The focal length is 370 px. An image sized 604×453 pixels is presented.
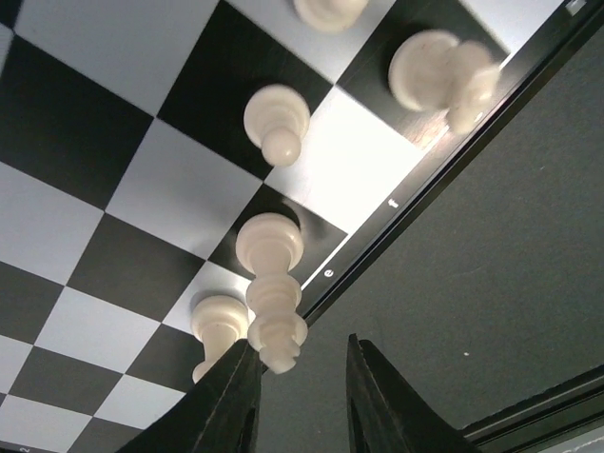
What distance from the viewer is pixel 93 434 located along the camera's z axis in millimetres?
157

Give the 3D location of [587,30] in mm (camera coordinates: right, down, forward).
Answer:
(70, -48, 91)

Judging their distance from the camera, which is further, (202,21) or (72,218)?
(72,218)

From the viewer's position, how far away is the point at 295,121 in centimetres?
8.6

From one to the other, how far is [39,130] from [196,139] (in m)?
0.037

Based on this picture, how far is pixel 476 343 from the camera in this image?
176 millimetres

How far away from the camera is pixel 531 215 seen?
0.139 m

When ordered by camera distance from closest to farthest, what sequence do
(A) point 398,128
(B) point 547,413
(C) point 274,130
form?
(C) point 274,130 < (A) point 398,128 < (B) point 547,413

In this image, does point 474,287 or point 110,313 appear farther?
point 474,287

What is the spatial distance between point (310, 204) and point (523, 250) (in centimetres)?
9.6

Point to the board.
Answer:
(54, 236)

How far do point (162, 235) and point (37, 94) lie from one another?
0.045m

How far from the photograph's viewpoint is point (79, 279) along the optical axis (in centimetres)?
11.4

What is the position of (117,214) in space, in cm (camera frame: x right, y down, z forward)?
(-5.1, -0.3, 10.4)

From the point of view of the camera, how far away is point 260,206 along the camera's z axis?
10.7 cm

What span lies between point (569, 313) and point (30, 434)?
24.2 cm

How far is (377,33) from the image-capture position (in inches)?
3.39

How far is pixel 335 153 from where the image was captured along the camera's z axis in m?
0.101
